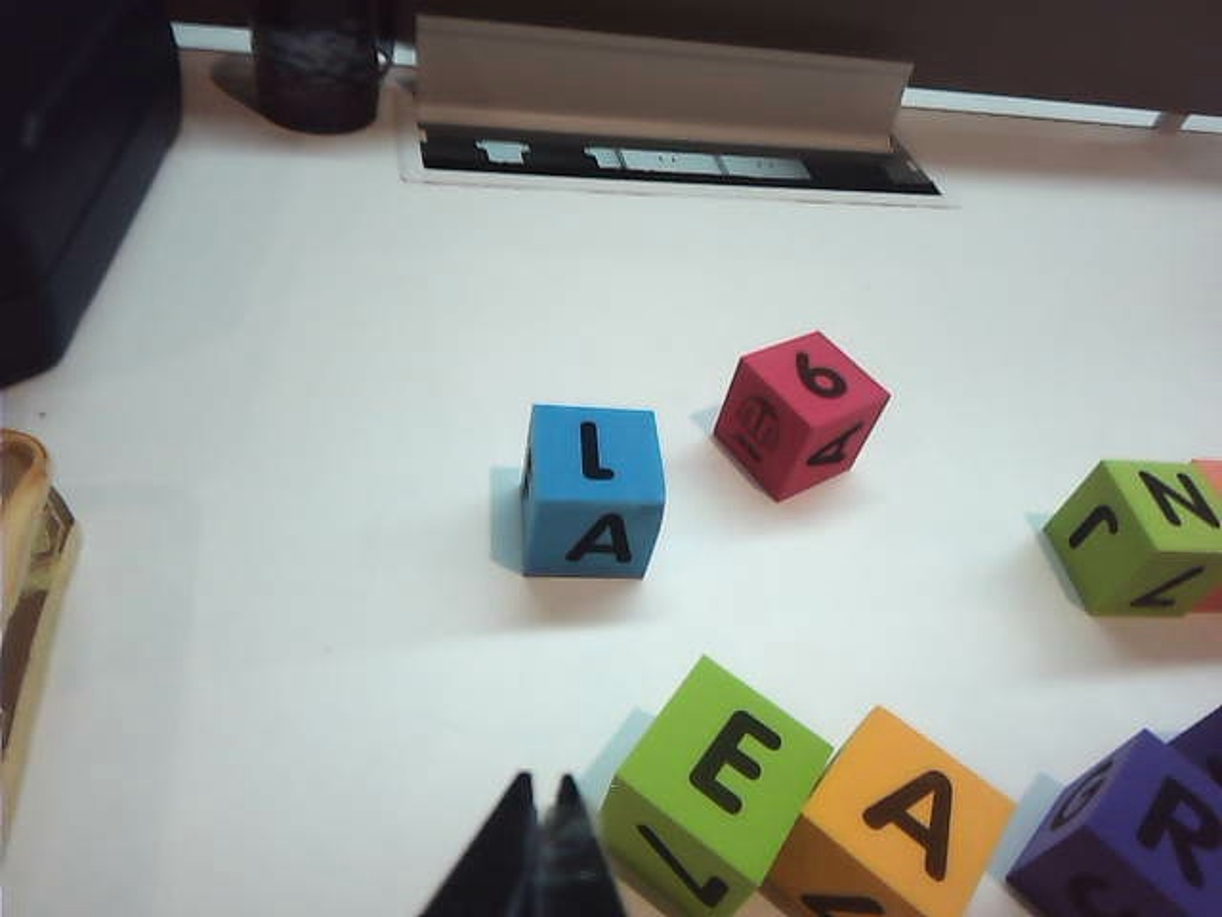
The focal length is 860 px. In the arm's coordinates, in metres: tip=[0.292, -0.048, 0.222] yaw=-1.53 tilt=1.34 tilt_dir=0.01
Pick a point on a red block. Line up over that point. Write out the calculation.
Red block: pixel (802, 415)
Where the gripper would land: below the image
Offset right in the image: about 0.100 m
Offset up in the image: about 0.244 m
Image right, in the arm's axes = (cos(yaw), sin(yaw)) = (cos(-1.53), sin(-1.53)) = (0.041, -0.999)
Image up, in the arm's axes = (-sin(yaw), cos(yaw)) = (0.999, 0.041)
Move = offset right * image right + offset up * image up = 0.100 * (0.041, -0.999) + 0.244 * (0.999, 0.041) = (0.248, -0.090) m
Target = tip + move = (0.292, -0.048) + (0.248, -0.090) = (0.540, -0.138) m
Distance to move = sqrt(0.248^2 + (-0.090)^2) = 0.264 m
Lined up before the move (within 0.02 m)? 0.264 >= 0.02, so no
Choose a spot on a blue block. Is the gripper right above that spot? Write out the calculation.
Blue block: pixel (594, 491)
Where the gripper would land: below the image
Offset right in the image: about 0.013 m
Offset up in the image: about 0.186 m
Image right, in the arm's axes = (cos(yaw), sin(yaw)) = (cos(-1.53), sin(-1.53)) = (0.041, -0.999)
Image up, in the arm's axes = (-sin(yaw), cos(yaw)) = (0.999, 0.041)
Move = offset right * image right + offset up * image up = 0.013 * (0.041, -0.999) + 0.186 * (0.999, 0.041) = (0.186, -0.005) m
Target = tip + move = (0.292, -0.048) + (0.186, -0.005) = (0.478, -0.053) m
Distance to move = sqrt(0.186^2 + (-0.005)^2) = 0.186 m
Lined up (within 0.02 m)? 0.186 >= 0.02, so no
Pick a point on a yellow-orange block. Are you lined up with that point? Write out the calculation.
Yellow-orange block: pixel (905, 828)
Where the gripper would land: below the image
Offset right in the image: about 0.109 m
Offset up in the image: about 0.072 m
Image right, in the arm's axes = (cos(yaw), sin(yaw)) = (cos(-1.53), sin(-1.53)) = (0.041, -0.999)
Image up, in the arm's axes = (-sin(yaw), cos(yaw)) = (0.999, 0.041)
Move = offset right * image right + offset up * image up = 0.109 * (0.041, -0.999) + 0.072 * (0.999, 0.041) = (0.076, -0.106) m
Target = tip + move = (0.292, -0.048) + (0.076, -0.106) = (0.368, -0.154) m
Distance to move = sqrt(0.076^2 + (-0.106)^2) = 0.130 m
Lined up (within 0.02 m)? 0.130 >= 0.02, so no
